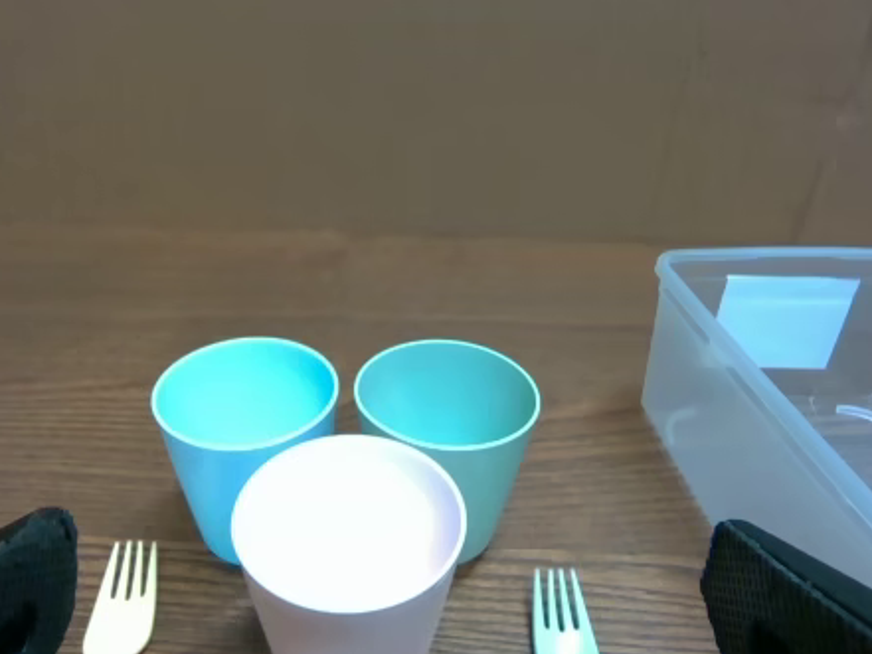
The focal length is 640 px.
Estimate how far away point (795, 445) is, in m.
0.239
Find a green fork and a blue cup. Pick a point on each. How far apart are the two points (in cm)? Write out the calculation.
Green fork: at (554, 615), depth ≈ 27.0 cm
Blue cup: at (246, 394), depth ≈ 30.3 cm
Difference in the image plane ≈ 16.4 cm
Depth difference = 30.3 - 27.0 = 3.3 cm
Distance = sqrt(difference in the image plane^2 + depth difference^2) = sqrt(16.4^2 + 3.3^2) = 16.7 cm
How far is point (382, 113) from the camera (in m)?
0.559
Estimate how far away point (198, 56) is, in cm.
53.5
